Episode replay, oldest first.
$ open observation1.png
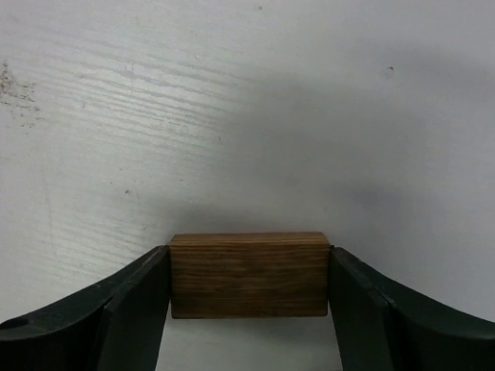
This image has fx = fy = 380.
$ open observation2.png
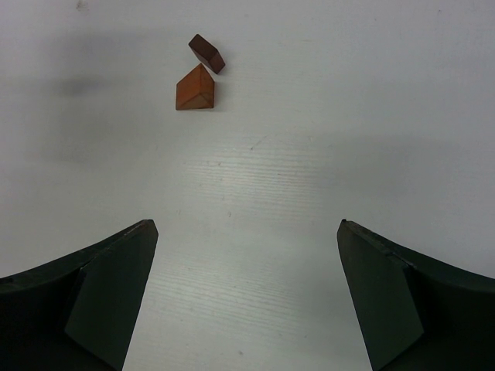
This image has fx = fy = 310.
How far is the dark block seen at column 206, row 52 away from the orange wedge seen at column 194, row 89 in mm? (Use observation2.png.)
I get 39 millimetres.

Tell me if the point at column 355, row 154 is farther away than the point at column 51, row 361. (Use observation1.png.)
Yes.

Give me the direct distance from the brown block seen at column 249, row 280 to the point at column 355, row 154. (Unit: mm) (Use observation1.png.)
It's about 63 millimetres.

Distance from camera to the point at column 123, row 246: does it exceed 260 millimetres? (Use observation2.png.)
No.

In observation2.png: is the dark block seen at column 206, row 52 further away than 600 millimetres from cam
No.

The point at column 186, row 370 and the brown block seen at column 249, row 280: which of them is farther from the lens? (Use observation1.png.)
The point at column 186, row 370 is more distant.

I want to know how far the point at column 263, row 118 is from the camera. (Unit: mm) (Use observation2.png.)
It's roughly 300 millimetres from the lens.

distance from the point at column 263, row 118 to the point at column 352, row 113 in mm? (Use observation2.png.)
That's roughly 84 millimetres.

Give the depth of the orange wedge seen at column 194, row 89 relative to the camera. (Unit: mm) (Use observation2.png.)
About 280 millimetres.

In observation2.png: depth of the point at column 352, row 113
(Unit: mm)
Close to 284 millimetres.

